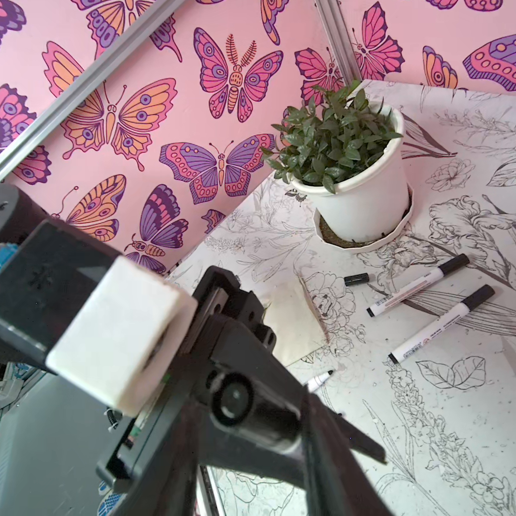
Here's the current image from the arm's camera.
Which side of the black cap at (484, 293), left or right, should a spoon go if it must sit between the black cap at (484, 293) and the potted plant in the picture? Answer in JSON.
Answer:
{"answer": "left"}
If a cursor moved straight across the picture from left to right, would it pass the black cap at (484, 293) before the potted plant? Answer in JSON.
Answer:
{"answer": "no"}
